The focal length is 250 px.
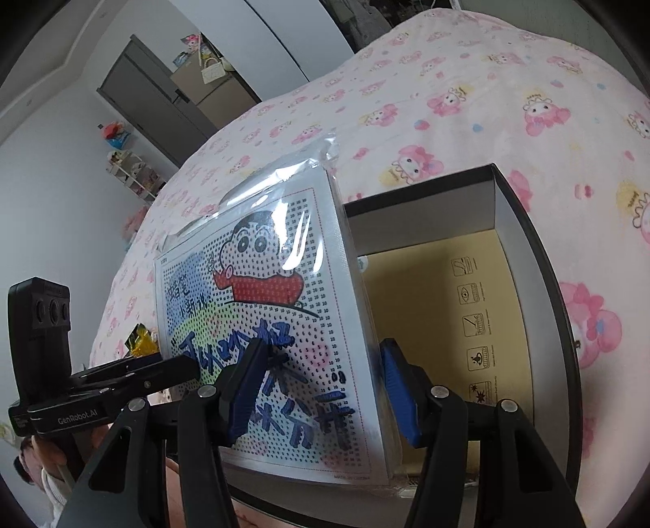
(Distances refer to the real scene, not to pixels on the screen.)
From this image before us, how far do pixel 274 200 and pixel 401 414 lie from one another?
0.392ft

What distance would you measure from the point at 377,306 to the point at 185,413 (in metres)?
0.195

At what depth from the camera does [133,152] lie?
6.133 feet

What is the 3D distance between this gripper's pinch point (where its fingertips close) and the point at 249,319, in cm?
4.2

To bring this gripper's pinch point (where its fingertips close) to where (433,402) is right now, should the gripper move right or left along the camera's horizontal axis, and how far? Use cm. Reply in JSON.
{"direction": "right", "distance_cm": 3.5}

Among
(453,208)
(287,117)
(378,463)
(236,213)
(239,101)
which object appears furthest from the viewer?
(239,101)

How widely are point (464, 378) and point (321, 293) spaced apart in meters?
0.140

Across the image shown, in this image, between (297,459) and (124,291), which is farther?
(124,291)

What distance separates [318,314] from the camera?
0.368ft

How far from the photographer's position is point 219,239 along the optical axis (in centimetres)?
15.1

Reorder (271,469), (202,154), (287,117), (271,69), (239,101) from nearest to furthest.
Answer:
(271,469) → (287,117) → (202,154) → (271,69) → (239,101)

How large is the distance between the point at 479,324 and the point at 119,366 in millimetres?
308

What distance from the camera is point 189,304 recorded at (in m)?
0.160

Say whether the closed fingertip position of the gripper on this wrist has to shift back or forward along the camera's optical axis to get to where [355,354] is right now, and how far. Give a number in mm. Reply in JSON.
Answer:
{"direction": "back", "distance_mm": 27}

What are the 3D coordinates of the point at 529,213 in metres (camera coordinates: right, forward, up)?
(0.212, 0.183, 0.066)

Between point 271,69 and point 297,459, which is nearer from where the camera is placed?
point 297,459

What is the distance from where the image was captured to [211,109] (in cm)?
156.8

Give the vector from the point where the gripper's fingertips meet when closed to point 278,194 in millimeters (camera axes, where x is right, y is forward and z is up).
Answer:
(-25, 2, 83)

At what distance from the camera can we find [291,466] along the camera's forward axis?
0.351ft

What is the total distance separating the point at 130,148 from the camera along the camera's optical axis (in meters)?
1.872

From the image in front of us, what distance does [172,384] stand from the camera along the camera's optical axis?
136 mm

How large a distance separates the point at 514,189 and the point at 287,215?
0.251 meters

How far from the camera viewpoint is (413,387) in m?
0.076

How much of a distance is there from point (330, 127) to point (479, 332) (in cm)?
52.0

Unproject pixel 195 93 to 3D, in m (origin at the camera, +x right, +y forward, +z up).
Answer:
(-1.010, 1.411, 1.480)

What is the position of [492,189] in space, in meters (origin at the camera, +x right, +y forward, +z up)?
(0.143, 0.164, 0.075)
